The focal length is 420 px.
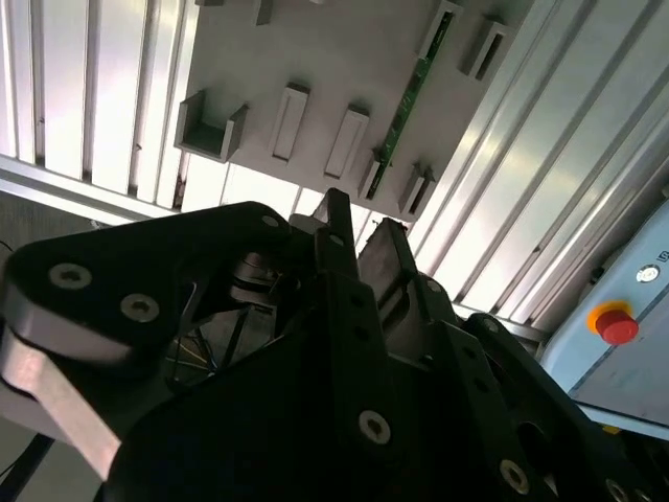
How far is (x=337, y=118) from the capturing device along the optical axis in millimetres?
312

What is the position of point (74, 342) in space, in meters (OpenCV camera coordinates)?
(-0.042, 0.015, 0.066)

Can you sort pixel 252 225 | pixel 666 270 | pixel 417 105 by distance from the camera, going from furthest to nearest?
pixel 666 270 → pixel 417 105 → pixel 252 225

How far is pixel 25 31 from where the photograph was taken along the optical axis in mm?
298

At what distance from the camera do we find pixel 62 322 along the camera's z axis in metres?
0.065

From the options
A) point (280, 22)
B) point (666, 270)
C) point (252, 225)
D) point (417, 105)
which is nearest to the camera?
point (252, 225)

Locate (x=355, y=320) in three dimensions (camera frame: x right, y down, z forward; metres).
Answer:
(0.005, 0.015, 0.087)

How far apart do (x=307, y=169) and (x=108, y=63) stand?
6.63 inches

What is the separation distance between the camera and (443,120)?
0.310 metres

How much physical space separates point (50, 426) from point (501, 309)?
0.398m

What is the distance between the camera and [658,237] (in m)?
0.315

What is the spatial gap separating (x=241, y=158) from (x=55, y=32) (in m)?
0.157

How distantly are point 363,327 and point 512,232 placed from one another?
318 mm

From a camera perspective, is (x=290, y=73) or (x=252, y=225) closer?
(x=252, y=225)

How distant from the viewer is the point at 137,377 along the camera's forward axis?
0.070m

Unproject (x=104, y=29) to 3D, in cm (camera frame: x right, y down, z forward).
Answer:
(-16.5, -15.7, 29.5)

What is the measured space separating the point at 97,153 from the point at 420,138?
10.48 inches

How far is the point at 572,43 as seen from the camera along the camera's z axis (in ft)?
0.929

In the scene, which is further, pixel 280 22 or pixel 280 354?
pixel 280 22

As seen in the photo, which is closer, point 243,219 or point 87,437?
point 87,437

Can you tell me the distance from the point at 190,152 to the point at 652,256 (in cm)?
36.2

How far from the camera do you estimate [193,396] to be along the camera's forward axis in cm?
6.5

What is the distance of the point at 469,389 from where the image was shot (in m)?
0.082
